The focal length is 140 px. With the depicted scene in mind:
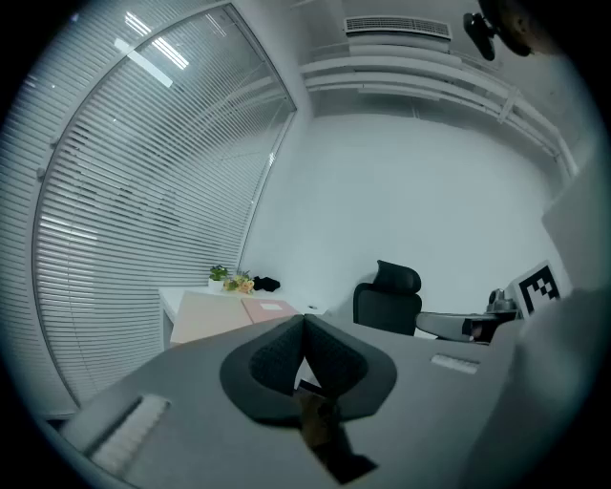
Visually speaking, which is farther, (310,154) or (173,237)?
(310,154)

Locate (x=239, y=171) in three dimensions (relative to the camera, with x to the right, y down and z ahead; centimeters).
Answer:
(-42.3, -44.5, 80.7)

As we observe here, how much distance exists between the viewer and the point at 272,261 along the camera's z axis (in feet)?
3.947

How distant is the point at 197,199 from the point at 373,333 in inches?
33.22

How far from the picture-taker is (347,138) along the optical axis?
1.183 m

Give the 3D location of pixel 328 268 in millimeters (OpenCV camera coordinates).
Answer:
(163, 195, 1033)

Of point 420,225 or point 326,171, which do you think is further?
point 326,171

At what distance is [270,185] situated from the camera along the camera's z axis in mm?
1060

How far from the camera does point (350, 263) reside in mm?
988

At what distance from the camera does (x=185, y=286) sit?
60.5cm

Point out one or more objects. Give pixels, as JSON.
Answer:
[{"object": "beige box", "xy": [208, 316]}]

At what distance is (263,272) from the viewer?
120.4cm

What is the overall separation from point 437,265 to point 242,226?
137.7 centimetres

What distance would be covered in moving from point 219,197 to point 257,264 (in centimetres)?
58.1

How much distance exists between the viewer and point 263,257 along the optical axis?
3.809ft

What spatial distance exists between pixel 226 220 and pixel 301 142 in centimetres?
109.3

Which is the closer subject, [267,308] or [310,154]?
[267,308]

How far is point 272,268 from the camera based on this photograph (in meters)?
1.189
